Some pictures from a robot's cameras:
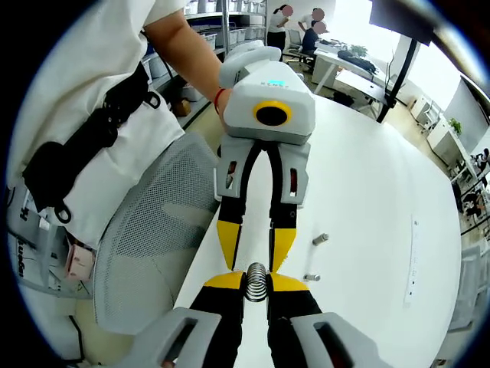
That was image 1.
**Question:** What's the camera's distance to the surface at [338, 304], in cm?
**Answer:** 25.7 cm.

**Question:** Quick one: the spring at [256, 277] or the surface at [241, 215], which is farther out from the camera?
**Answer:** The surface at [241, 215].

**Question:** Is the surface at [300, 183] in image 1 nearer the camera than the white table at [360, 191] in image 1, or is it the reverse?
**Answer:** The surface at [300, 183] in image 1.

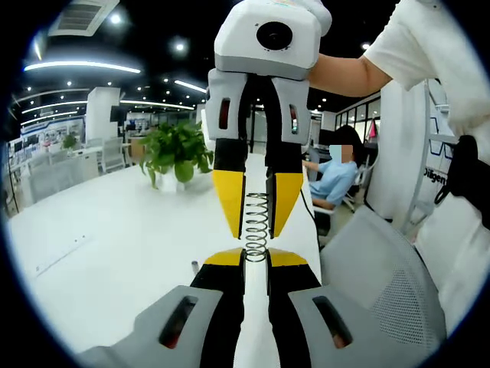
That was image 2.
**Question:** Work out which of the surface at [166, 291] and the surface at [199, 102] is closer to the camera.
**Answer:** The surface at [166, 291].

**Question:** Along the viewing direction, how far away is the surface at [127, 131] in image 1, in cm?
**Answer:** 15.3 cm.

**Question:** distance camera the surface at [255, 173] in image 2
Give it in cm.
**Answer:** 101.8 cm.

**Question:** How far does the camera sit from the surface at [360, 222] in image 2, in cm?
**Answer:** 28.2 cm.

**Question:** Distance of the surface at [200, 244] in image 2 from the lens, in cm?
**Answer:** 36.5 cm.

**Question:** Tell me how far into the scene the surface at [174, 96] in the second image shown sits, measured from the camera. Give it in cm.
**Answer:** 514.5 cm.

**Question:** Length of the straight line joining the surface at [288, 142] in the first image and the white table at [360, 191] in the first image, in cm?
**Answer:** 35.6 cm.

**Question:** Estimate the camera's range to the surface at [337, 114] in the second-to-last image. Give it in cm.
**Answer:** 53.4 cm.

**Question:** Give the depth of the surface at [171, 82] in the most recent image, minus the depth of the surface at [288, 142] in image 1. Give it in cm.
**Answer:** 408.2 cm.

